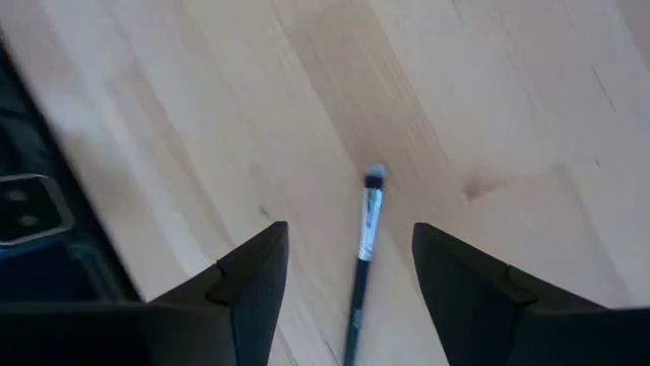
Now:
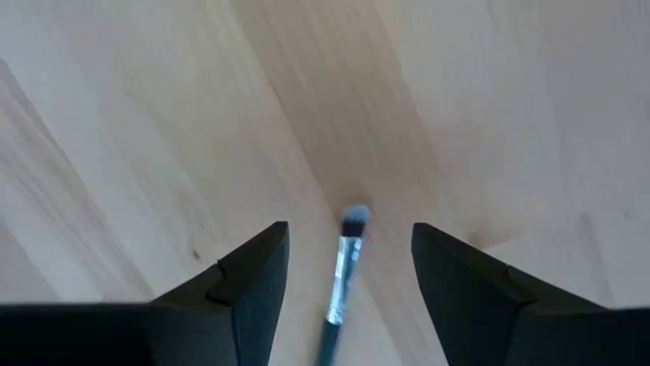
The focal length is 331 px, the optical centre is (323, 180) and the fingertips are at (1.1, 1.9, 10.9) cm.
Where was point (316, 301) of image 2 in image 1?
[348, 242]
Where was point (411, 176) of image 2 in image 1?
[415, 140]
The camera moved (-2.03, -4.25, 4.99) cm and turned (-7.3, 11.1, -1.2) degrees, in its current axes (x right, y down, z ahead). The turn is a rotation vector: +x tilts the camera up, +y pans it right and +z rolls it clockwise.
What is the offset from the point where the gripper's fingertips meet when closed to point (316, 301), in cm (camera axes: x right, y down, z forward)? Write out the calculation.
Match in image 1: (348, 242)
Lens distortion: small
With the camera's turn undone = (348, 242) rotated by (7.3, -11.1, 1.2) degrees = (283, 199)
Parallax in y = 199 - 301 = -102 px
Pixels from centre = 199 - 180 = 19 px
Depth = (focal length * move down - pixels from centre * move ahead) / parallax = (331 * (-4.25) - 19 * 4.99) / (-102) = (-1406.75 - 94.81) / (-102) = -1501.56 / (-102) = 14.7 cm
Right of the camera = (x - centre x) * depth / focal length = (316 - 323) * 14.7 / 331 = -0.3 cm
Down from the camera = (y - centre y) * depth / focal length = (301 - 180) * 14.7 / 331 = 5.4 cm
Offset = (right, down, depth) - fingertips = (-0.3, 5.4, 14.7) - (1.1, 1.9, 10.9) = (-1.4, 3.5, 3.8) cm
Between the fingers? no
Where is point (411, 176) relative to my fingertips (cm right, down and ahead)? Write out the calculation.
Match in image 1: (415, 140)
Lens distortion: small
With the camera's turn undone = (415, 140) rotated by (7.3, -11.1, 1.2) degrees = (351, 100)
Parallax in y = 100 - 176 = -76 px
Pixels from centre = 100 - 180 = -80 px
Depth = (focal length * move down - pixels from centre * move ahead) / parallax = (331 * (-4.25) - (-80) * 4.99) / (-76) = (-1406.75 - (-399.2)) / (-76) = -1007.55 / (-76) = 13.3 cm
Right of the camera = (x - centre x) * depth / focal length = (411 - 323) * 13.3 / 331 = 3.5 cm
Down from the camera = (y - centre y) * depth / focal length = (176 - 180) * 13.3 / 331 = -0.2 cm
Offset = (right, down, depth) - fingertips = (3.5, -0.2, 13.3) - (1.1, 1.9, 10.9) = (2.4, -2.1, 2.4) cm
Between the fingers? no
